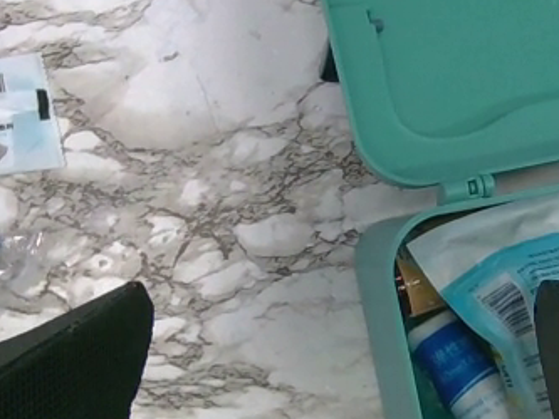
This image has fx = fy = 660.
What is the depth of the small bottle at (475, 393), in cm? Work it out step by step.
Physical span ≈ 3.0 cm
Opposite edges: (450, 410), (500, 377)
Span in the image = √((500 - 450)² + (410 - 377)²) = 60 px
Depth = focal length × physical span / span in the image = 660 × 3.0 / 60 = 33.0 cm
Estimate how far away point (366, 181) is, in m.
0.361
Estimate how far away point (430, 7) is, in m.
0.285
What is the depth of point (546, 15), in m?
0.293
